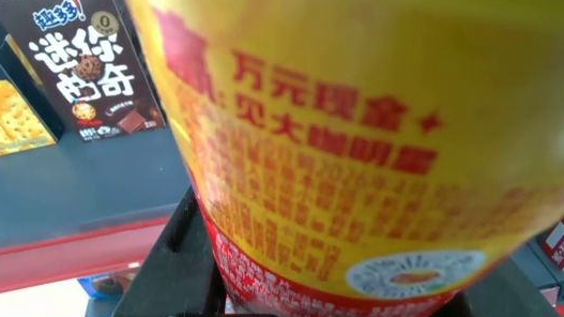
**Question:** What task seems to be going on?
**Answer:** A gripper seems to be handling a yellow and red packaged item near shelves of snacks.

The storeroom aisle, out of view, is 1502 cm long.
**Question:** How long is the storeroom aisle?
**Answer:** The storeroom aisle is 1502 cm long.

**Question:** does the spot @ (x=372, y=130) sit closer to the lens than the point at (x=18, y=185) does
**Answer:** yep

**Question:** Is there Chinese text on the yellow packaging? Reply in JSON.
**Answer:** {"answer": "yes"}

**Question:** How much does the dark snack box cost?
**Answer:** Can't tell from the photo.

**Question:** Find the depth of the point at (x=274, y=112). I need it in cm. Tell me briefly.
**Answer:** Estimated at 3.7 cm.

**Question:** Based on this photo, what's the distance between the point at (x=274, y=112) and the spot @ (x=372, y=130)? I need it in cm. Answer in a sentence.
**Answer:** My estimate is 1.0 cm.

